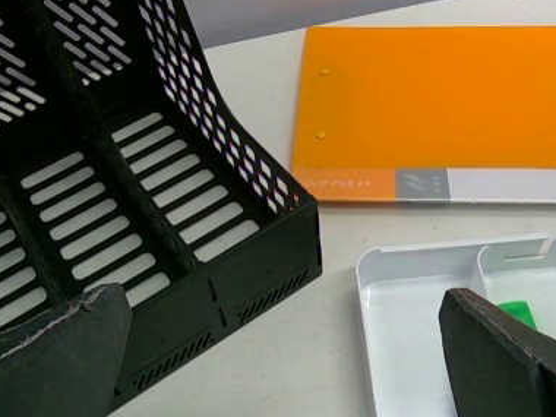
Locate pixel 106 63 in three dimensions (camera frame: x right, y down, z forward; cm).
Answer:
(-14.9, -12.6, 51.2)

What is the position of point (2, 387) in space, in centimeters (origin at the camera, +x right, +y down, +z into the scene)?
(-4.3, 2.8, 9.0)

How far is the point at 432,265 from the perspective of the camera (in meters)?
0.404

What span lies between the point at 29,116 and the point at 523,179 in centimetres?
41.3

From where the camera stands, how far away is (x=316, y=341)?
0.398 meters

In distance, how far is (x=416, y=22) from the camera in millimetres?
615

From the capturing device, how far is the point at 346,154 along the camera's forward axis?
1.618 ft

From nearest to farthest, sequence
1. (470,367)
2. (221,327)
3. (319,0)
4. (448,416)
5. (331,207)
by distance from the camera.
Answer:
1. (470,367)
2. (448,416)
3. (221,327)
4. (331,207)
5. (319,0)

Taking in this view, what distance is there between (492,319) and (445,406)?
274mm

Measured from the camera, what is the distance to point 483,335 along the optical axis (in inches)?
4.38

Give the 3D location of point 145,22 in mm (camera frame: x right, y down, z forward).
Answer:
(-107, -151, 479)

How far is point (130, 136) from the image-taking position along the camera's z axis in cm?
53.4

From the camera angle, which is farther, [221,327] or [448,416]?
[221,327]

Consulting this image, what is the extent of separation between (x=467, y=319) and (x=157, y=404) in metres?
0.304

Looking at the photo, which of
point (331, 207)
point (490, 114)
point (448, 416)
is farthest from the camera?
point (490, 114)

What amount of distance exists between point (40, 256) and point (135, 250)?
0.078 m

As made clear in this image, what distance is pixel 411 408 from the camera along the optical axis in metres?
0.358

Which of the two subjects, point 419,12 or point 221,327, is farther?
point 419,12

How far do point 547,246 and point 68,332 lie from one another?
364 mm

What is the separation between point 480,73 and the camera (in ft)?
1.799

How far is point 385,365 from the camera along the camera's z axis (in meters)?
0.379

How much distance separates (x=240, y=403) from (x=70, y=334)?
0.921 feet

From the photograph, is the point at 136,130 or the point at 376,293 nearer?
the point at 376,293
